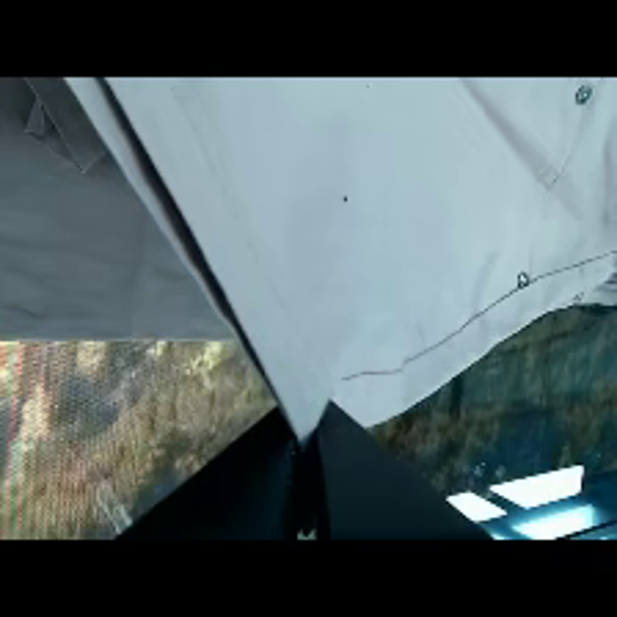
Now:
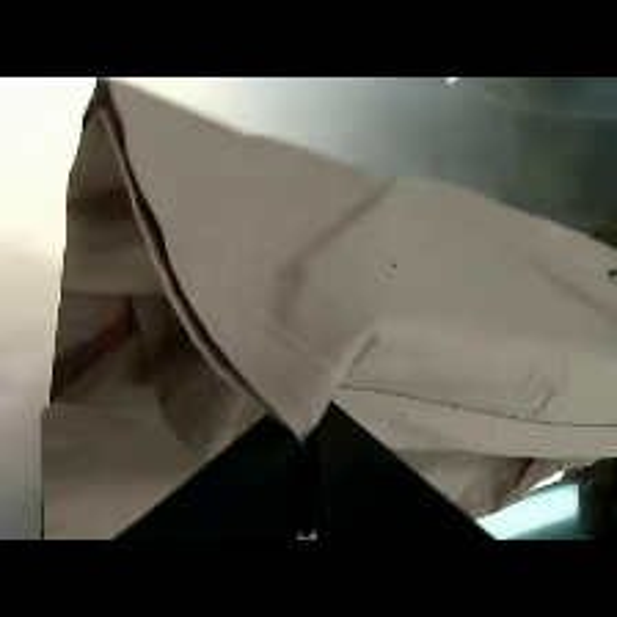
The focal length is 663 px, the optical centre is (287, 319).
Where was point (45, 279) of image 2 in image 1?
out of view
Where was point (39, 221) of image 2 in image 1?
out of view
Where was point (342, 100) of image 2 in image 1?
out of view
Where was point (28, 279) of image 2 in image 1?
out of view
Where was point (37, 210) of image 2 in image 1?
out of view
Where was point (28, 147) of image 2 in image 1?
out of view
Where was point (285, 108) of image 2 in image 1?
out of view
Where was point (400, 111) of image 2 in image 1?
out of view
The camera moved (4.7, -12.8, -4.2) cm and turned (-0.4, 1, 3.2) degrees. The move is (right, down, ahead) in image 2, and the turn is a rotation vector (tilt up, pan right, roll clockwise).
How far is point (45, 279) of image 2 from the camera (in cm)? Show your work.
In image 1: out of view, so can't triangulate
Depth ~ 27.3 cm
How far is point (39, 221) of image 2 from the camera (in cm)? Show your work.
In image 1: out of view, so can't triangulate
Depth ~ 26.7 cm
